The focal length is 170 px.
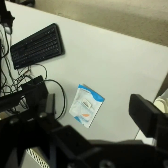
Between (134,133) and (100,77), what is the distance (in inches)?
10.22

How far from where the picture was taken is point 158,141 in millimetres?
96

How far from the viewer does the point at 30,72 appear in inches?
40.59

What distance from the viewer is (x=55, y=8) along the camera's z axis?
1.827 meters

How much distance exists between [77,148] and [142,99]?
0.091 meters

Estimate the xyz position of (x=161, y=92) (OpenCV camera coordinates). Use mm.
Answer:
(262, 28, 625)

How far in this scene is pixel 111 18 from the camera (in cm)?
149.5

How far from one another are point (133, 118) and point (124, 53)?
20.64 inches

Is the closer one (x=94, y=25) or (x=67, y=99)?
(x=94, y=25)

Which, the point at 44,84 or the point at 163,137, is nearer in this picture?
the point at 163,137

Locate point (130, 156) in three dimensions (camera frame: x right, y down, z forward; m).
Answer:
(0.023, 0.037, 0.090)

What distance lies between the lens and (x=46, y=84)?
97.0 cm

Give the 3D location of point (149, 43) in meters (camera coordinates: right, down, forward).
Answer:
(0.212, -0.134, 0.599)

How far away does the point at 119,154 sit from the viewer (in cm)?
9.1

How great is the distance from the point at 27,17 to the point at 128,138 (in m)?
0.795

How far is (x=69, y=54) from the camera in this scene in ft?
2.665

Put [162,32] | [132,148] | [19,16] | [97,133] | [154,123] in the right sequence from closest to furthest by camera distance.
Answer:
[132,148]
[154,123]
[97,133]
[19,16]
[162,32]

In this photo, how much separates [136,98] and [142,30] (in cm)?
134.1

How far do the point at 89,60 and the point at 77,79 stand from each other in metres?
0.114

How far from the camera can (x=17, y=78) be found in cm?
112.2

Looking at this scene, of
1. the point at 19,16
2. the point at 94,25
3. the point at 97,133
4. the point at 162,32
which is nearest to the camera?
the point at 94,25

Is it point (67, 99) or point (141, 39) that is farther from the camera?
point (67, 99)

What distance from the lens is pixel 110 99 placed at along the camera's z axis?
735mm
